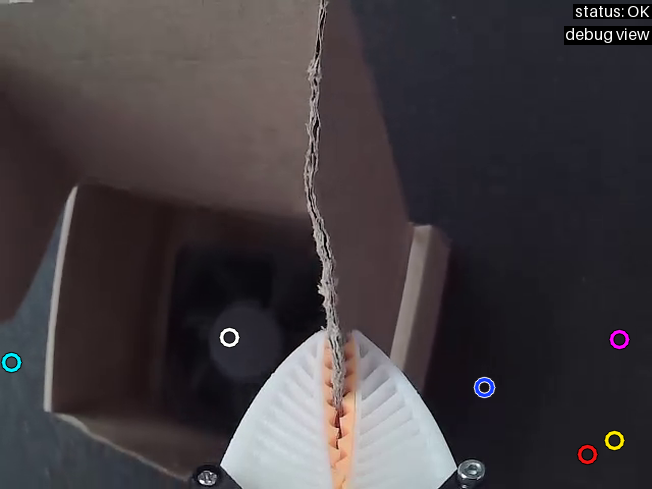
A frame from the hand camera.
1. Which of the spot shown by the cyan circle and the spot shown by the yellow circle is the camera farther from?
the spot shown by the cyan circle
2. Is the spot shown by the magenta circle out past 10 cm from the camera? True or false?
true
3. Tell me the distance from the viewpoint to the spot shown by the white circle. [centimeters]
29.0 cm
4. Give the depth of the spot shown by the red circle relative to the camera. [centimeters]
25.1 cm
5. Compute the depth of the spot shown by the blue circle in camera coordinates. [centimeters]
27.2 cm
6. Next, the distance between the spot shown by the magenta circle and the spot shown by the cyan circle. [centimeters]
42.8 cm
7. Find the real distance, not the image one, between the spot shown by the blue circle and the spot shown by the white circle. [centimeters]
13.5 cm
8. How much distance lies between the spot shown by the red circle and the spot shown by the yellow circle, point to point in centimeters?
1.7 cm
